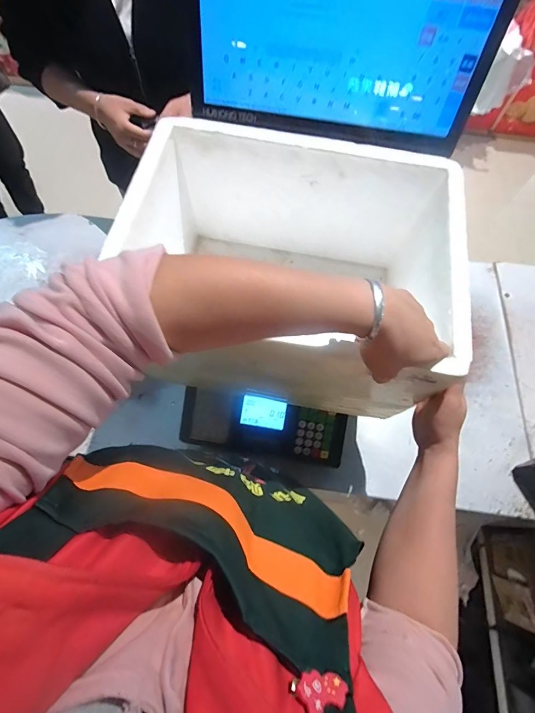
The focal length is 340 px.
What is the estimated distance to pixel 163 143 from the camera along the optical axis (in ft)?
1.475

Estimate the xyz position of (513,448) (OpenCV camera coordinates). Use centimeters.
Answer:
(51.1, 19.1, 69.8)

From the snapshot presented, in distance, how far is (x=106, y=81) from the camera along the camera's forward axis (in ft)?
2.798

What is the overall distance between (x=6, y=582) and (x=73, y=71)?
1073mm

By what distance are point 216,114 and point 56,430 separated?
1.555ft

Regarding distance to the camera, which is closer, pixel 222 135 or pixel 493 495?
pixel 222 135

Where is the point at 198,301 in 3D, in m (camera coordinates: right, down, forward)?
(-0.049, -0.039, 0.236)

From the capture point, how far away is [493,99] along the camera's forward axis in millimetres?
1844

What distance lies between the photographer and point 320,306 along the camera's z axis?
260 millimetres

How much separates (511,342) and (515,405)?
162 mm

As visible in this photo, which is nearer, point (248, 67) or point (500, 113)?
point (248, 67)

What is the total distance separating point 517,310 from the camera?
2.720 ft

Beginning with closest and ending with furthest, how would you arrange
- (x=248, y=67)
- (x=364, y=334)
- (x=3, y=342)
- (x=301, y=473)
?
(x=3, y=342) → (x=364, y=334) → (x=248, y=67) → (x=301, y=473)

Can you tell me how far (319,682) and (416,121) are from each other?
1.939 ft

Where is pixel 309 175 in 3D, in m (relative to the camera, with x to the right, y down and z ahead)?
(0.063, -0.269, 0.500)

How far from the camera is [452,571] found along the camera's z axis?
35.4cm

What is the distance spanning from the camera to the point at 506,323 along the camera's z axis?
822 mm

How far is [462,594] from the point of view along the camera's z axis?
0.917 m

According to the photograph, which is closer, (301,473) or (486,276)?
(301,473)

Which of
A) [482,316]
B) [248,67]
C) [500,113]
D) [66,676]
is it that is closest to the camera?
[66,676]

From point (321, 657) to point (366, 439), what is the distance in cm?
51.9

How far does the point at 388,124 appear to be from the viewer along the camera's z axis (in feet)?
1.498

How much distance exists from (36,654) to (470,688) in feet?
3.929
